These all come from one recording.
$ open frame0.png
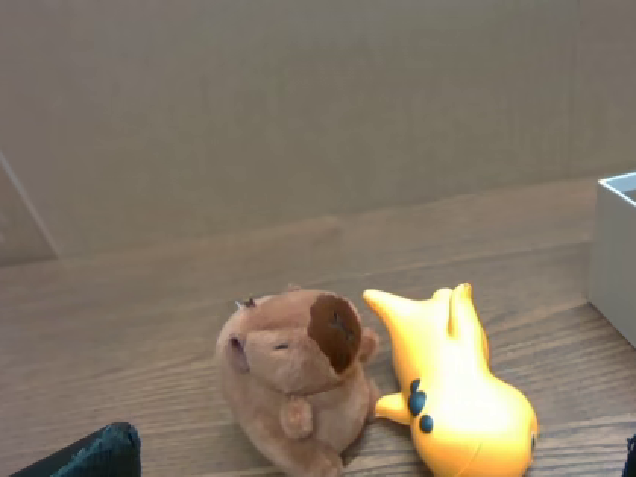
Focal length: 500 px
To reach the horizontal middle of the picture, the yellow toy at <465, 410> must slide left.
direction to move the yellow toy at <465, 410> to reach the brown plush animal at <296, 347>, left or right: left
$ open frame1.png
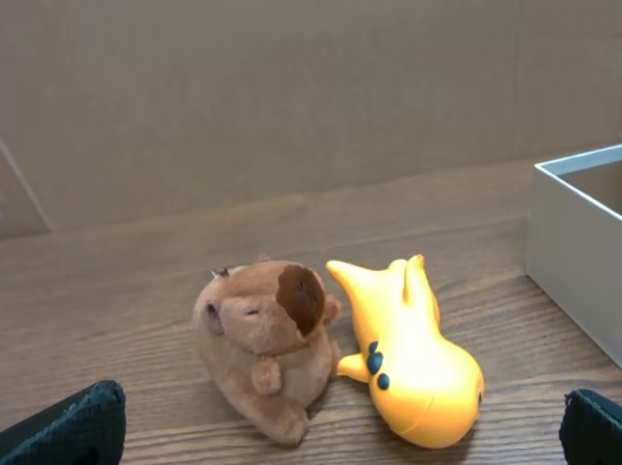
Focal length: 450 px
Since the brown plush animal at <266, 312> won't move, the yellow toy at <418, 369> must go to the left in the image to meet it.
